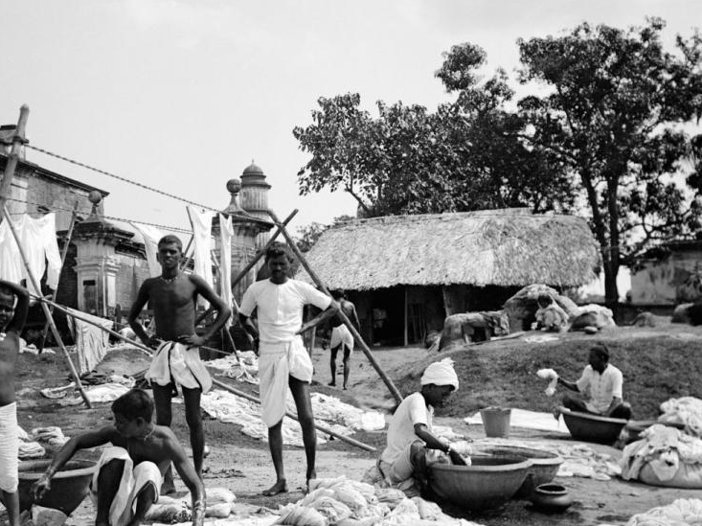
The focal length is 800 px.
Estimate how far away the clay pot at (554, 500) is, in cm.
485.2
